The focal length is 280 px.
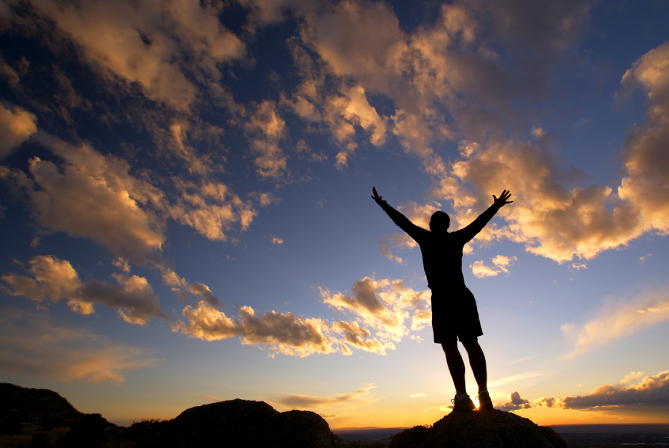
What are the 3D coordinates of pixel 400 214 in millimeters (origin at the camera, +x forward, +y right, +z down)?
(5992, 1389, -201)

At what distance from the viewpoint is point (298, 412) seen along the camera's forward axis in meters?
7.17

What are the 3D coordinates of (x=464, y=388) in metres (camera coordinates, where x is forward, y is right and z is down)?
(4.94, 2.26, 2.87)

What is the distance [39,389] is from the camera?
2192 cm

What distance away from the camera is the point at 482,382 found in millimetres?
4844

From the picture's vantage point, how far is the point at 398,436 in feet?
19.3

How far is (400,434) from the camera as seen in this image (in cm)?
587

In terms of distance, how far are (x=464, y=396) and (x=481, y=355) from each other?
827 millimetres

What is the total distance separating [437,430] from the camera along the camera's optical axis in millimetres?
4879

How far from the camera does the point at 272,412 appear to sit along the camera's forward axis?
23.5 ft

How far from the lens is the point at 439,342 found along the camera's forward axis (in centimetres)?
508

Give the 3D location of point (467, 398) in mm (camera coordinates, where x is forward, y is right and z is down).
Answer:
(4965, 2329, 3064)

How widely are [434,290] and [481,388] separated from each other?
69.5 inches

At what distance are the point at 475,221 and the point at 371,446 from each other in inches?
333

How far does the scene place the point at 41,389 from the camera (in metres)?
22.0

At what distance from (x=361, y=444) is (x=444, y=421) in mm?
6729
